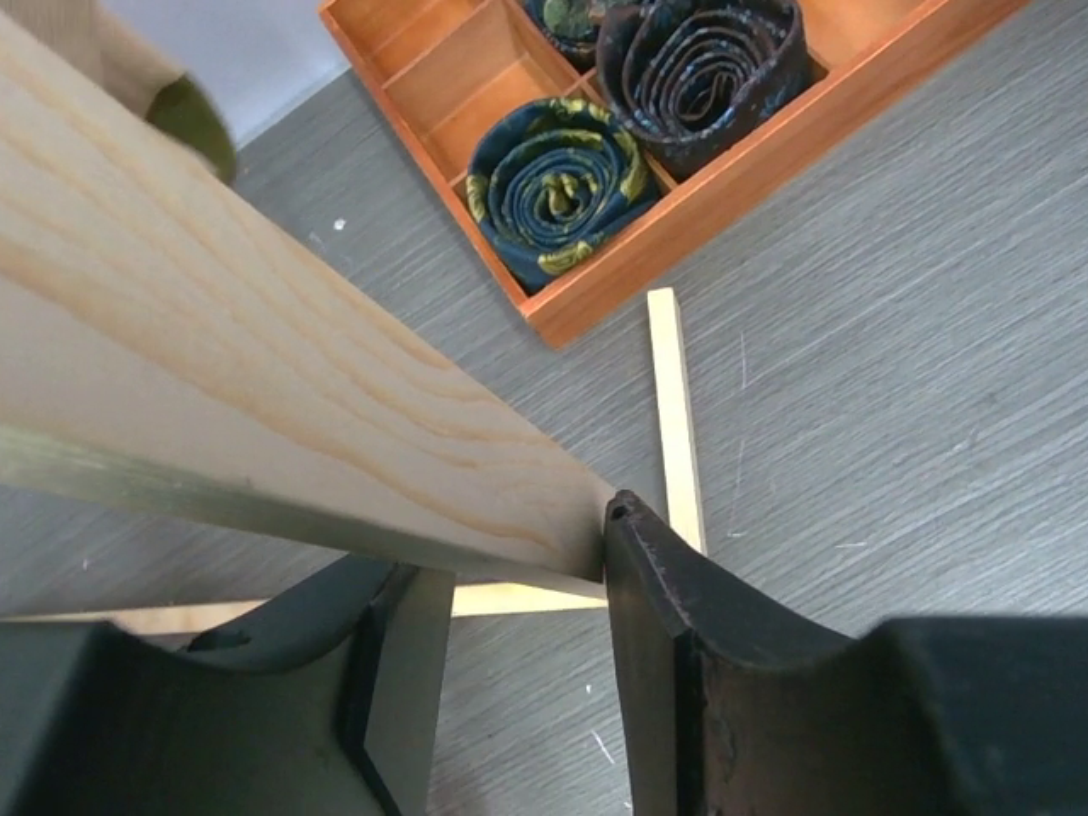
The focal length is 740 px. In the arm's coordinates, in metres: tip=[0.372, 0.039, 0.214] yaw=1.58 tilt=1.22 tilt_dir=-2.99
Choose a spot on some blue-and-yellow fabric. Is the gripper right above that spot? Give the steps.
Blue-and-yellow fabric: pixel (561, 186)
Spot straight below the gripper: (525, 506)
Gap right in the image ≈ -0.041 m (as if seen from straight overhead; perspective puts the point's pixel right of the landing spot)
Gap up in the image ≈ 0.186 m
Image right, in the arm's axes = (cos(yaw), sin(yaw)) = (cos(1.58), sin(1.58)) = (-0.009, 1.000)
Image up, in the arm's axes = (-sin(yaw), cos(yaw)) = (-1.000, -0.009)
Move = gap right × image right + gap up × image up = -0.041 × (-0.009, 1.000) + 0.186 × (-1.000, -0.009) = (-0.186, -0.043) m
New position = tip + move = (0.372, 0.039) + (-0.186, -0.043) = (0.186, -0.004) m
Length of the move = √((-0.186)² + (-0.043)²) = 0.191 m
Lined up (within 0.02 m)? 0.191 ≥ 0.02, so no
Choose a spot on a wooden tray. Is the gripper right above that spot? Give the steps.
Wooden tray: pixel (451, 58)
Spot straight below the gripper: (525, 506)
Gap right in the image ≈ -0.107 m
Gap up in the image ≈ 0.294 m
Image right, in the arm's axes = (cos(yaw), sin(yaw)) = (cos(1.58), sin(1.58)) = (-0.009, 1.000)
Image up, in the arm's axes = (-sin(yaw), cos(yaw)) = (-1.000, -0.009)
Move = gap right × image right + gap up × image up = -0.107 × (-0.009, 1.000) + 0.294 × (-1.000, -0.009) = (-0.293, -0.110) m
New position = tip + move = (0.372, 0.039) + (-0.293, -0.110) = (0.079, -0.071) m
Length of the move = √((-0.293)² + (-0.110)²) = 0.313 m
Lined up (within 0.02 m)? 0.313 ≥ 0.02, so no
